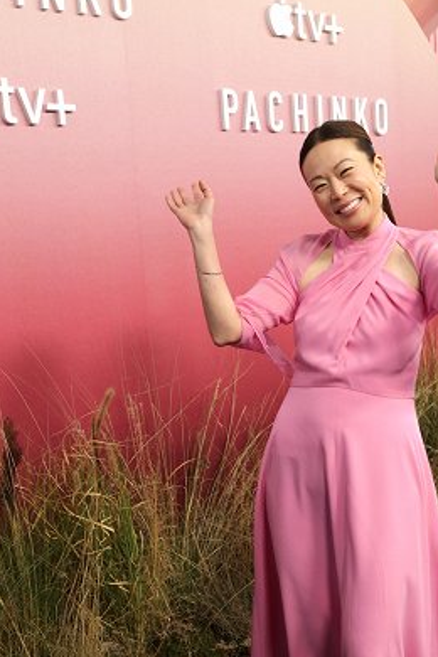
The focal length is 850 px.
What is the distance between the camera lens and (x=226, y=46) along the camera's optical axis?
3.19 meters

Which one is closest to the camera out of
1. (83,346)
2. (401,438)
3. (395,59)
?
(401,438)

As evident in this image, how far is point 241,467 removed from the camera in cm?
307

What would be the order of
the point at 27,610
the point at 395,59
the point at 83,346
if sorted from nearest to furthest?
the point at 27,610 < the point at 83,346 < the point at 395,59

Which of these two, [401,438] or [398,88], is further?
[398,88]

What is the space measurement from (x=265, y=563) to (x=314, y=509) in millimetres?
224

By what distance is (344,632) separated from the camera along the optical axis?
1689mm

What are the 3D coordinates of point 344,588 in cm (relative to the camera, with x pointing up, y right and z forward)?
(-53, 26, 170)

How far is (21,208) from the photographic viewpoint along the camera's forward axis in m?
2.73

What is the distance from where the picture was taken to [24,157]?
272 cm

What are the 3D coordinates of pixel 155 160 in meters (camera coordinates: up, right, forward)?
(0.57, -0.22, 3.03)

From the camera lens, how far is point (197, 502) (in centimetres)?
286

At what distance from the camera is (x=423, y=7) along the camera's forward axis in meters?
4.37

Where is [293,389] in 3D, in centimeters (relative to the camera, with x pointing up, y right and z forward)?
(-14, 16, 186)

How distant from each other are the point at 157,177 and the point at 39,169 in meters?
0.45

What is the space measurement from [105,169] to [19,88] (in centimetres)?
37

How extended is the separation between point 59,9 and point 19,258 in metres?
0.78

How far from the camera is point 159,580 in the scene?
100.0 inches

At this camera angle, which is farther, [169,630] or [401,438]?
[169,630]

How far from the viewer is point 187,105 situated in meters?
3.11

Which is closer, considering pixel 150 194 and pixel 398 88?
pixel 150 194

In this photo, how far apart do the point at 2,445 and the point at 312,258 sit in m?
1.22

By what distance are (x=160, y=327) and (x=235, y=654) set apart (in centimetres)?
116
